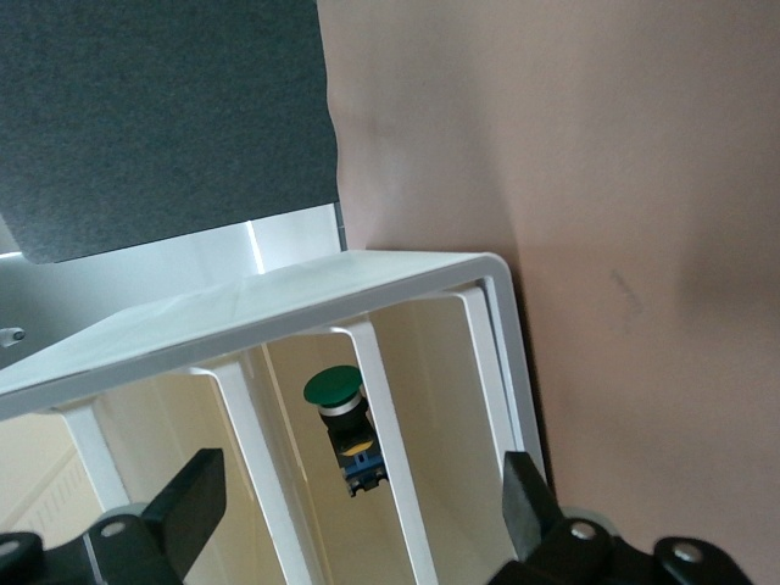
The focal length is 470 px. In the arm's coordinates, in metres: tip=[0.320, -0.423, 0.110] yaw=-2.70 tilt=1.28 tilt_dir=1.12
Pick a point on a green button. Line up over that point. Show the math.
Green button: at (334, 391)
Where the gripper would land: (629, 376)
Gap right in the image ≈ -0.099 m
Gap up in the image ≈ -0.081 m
Image right, in the arm's axes = (cos(yaw), sin(yaw)) = (cos(-2.70), sin(-2.70)) = (-0.904, -0.427)
Image up, in the arm's axes = (-sin(yaw), cos(yaw)) = (0.427, -0.904)
Move = gap right × image right + gap up × image up = -0.099 × (-0.904, -0.427) + (-0.081) × (0.427, -0.904) = (0.055, 0.115) m
New position = tip + move = (0.320, -0.423) + (0.055, 0.115) = (0.375, -0.308) m
Length of the move = √(0.055² + 0.115²) = 0.127 m
Lined up before moving (within 0.02 m)? 0.127 ≥ 0.02, so no
